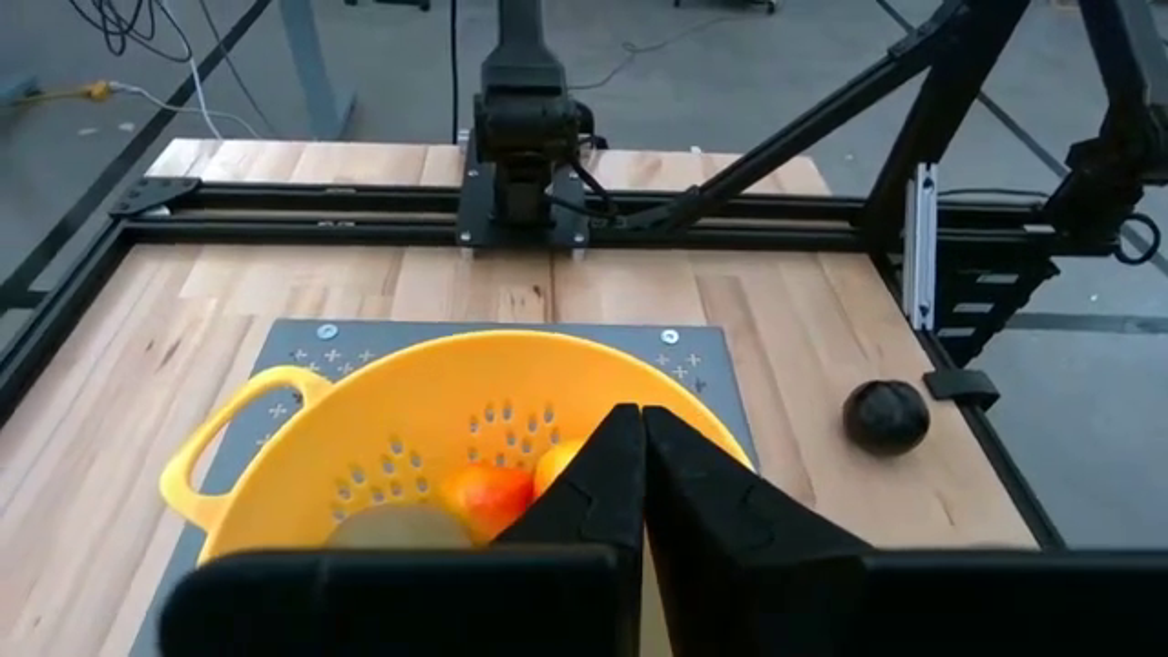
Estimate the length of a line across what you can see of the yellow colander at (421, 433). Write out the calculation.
True size: about 14.9 cm
Opposite edges: (161, 481), (680, 386)
Size in pixels = sqrt((680 - 161)^2 + (481 - 386)^2) = 528 px
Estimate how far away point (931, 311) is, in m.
0.548
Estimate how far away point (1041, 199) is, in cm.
67.2
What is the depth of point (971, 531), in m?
0.410
